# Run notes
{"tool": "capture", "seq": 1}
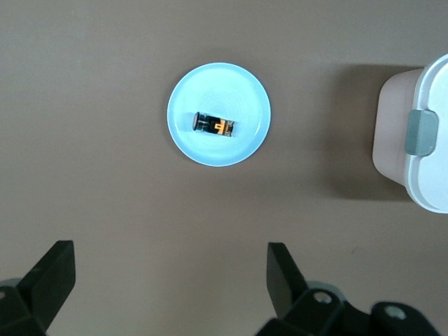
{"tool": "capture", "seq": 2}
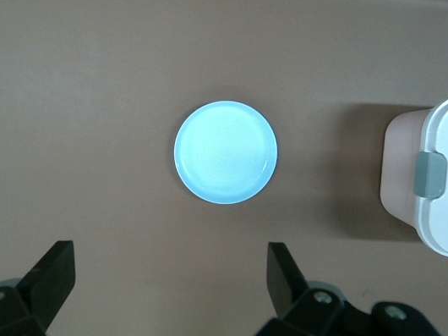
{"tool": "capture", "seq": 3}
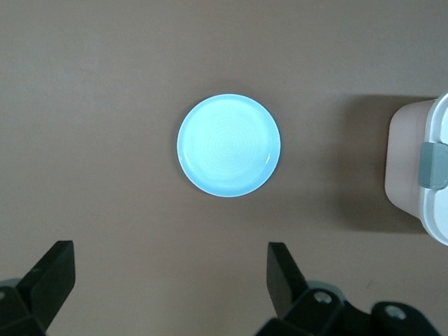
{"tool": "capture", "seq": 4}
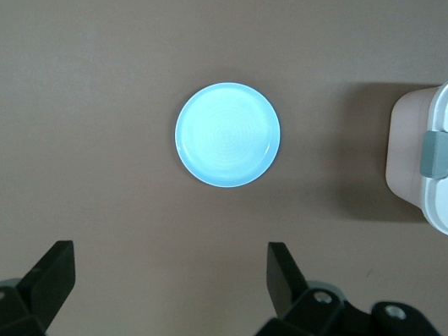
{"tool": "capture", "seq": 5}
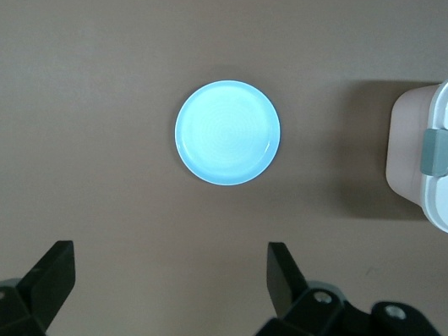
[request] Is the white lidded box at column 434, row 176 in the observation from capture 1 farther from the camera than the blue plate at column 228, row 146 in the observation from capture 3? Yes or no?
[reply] No
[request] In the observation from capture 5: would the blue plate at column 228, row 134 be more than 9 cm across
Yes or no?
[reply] Yes
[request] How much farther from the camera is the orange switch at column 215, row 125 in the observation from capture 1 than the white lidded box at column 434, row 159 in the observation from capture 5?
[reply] 11.9 cm
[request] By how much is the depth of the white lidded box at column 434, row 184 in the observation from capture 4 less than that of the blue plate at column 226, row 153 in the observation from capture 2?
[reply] 14.8 cm
